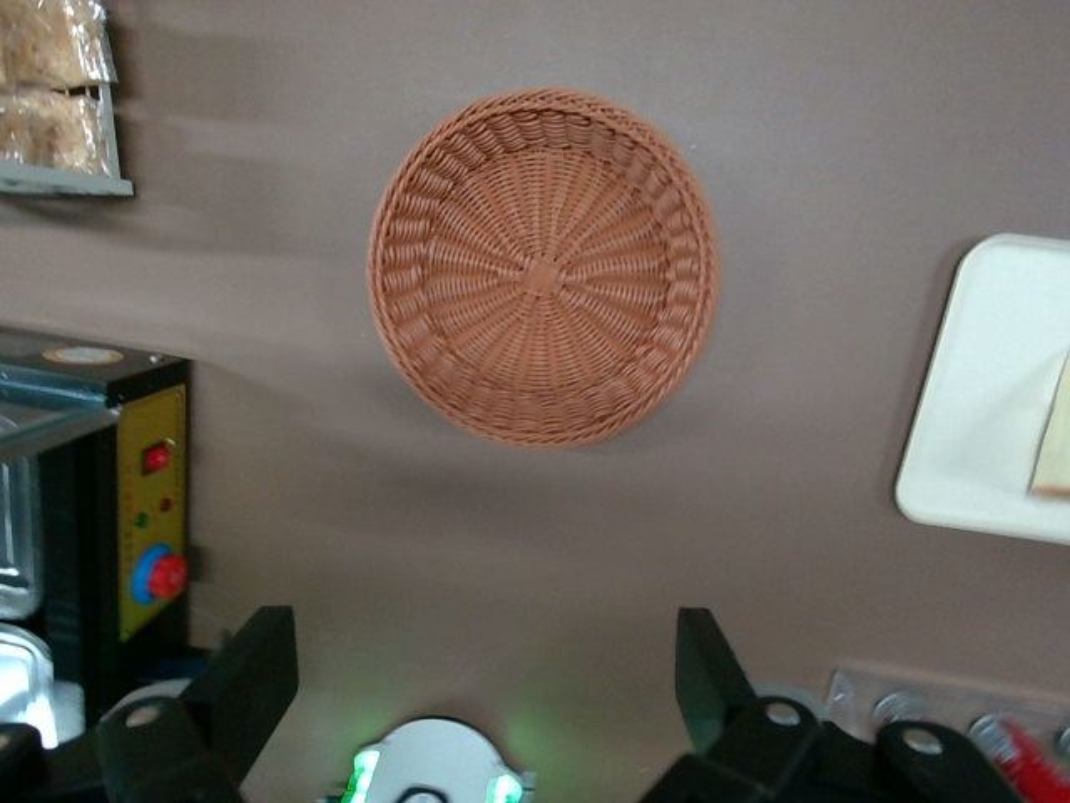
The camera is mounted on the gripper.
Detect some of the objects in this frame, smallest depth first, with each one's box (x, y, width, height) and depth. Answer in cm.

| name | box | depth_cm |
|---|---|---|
| black yellow toaster oven | [0, 326, 191, 417] | 52.9 |
| clear plastic food package | [0, 89, 109, 87] | 54.8 |
| white cutting board | [896, 234, 174, 310] | 57.6 |
| brown wicker basket | [369, 89, 350, 359] | 57.7 |
| clear plastic tray | [826, 669, 244, 102] | 67.5 |

